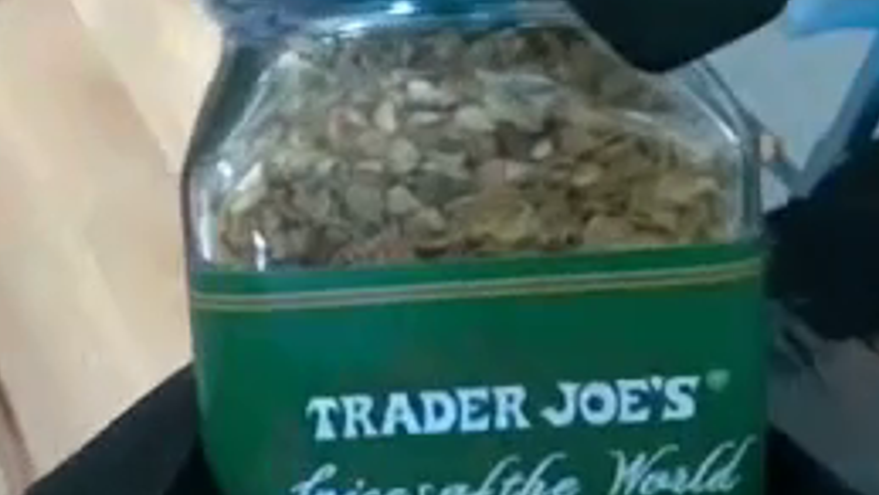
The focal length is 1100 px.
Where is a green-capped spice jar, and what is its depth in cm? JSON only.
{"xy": [476, 201], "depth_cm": 7.6}
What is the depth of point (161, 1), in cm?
50.3
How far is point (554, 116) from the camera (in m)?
0.077
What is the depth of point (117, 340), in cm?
34.8
